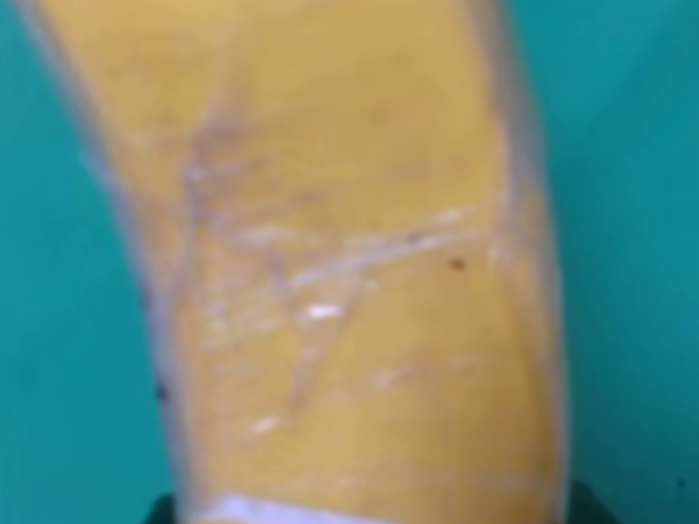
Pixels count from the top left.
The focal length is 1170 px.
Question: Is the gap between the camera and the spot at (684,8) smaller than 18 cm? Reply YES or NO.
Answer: NO.

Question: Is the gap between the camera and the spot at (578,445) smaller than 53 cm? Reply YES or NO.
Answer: YES.

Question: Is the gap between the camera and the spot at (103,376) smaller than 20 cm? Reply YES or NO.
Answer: NO.

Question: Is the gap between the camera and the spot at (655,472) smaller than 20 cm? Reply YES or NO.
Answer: NO.

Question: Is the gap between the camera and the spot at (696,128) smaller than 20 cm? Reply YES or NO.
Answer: NO.

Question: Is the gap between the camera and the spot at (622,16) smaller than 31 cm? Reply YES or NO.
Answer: YES.

